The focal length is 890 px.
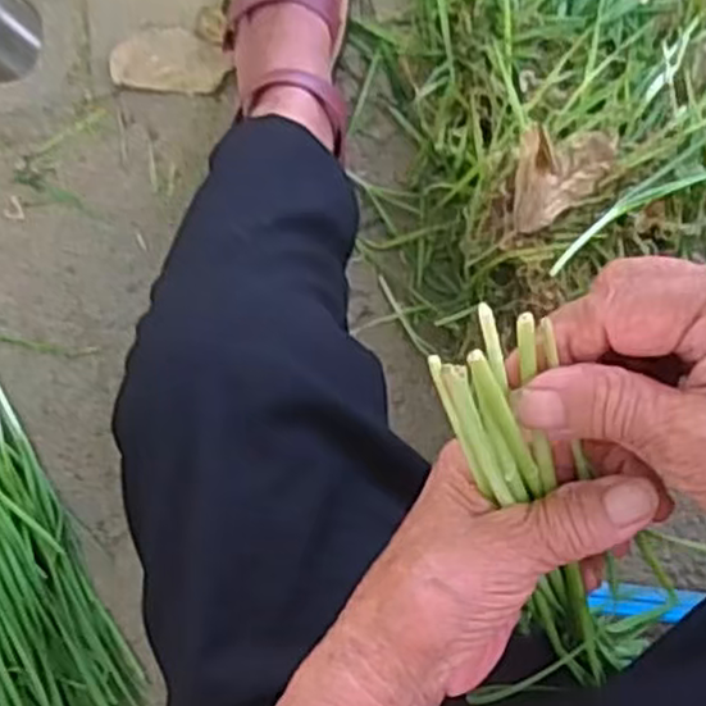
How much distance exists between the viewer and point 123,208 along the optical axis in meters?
0.890

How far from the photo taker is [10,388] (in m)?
0.900

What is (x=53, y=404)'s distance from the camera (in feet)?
2.912

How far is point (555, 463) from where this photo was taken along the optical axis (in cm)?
31.2

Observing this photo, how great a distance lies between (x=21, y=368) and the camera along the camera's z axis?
2.960 feet

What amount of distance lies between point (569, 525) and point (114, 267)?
0.675 metres

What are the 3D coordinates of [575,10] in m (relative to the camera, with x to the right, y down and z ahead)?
(0.175, -0.254, 0.752)

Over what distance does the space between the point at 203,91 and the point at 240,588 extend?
1.986 feet

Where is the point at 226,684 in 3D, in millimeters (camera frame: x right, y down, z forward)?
(-57, 150, 384)

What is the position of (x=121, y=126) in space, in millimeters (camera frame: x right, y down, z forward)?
(-211, -197, 905)

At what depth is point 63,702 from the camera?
0.817 meters

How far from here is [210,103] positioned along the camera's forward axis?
0.893 metres

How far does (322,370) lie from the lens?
443 millimetres

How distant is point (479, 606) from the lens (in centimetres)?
28.5

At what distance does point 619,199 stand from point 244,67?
1.109ft

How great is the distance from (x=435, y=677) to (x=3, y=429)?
68.9cm

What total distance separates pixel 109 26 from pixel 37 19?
0.071 m
